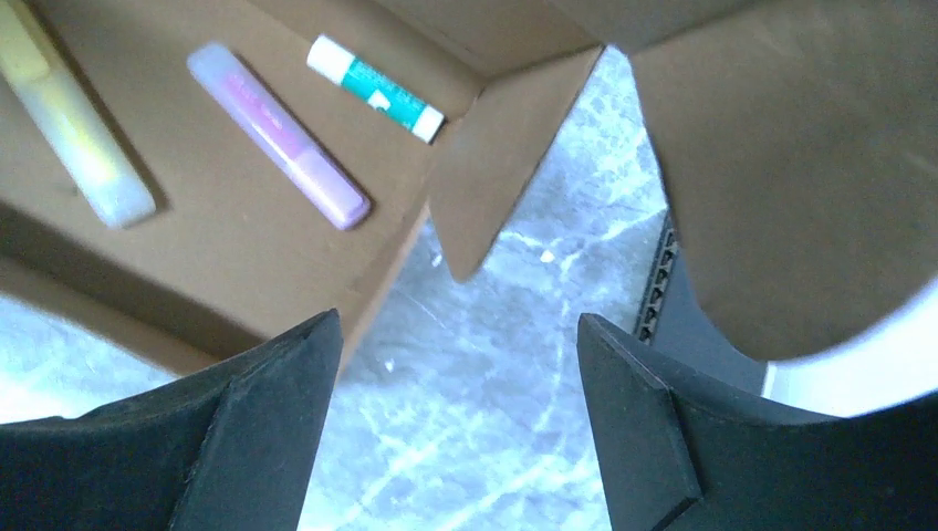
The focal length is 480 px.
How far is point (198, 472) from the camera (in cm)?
7.4
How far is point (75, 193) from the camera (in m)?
0.231
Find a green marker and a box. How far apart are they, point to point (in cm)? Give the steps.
Green marker: pixel (333, 61), depth: about 26.7 cm
Box: pixel (239, 262), depth: about 25.3 cm
Difference across the image: about 12.1 cm
Depth difference = 26.7 - 25.3 = 1.4 cm
Total distance = sqrt(difference across the image^2 + depth difference^2) = sqrt(12.1^2 + 1.4^2) = 12.2 cm
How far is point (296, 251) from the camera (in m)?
0.263
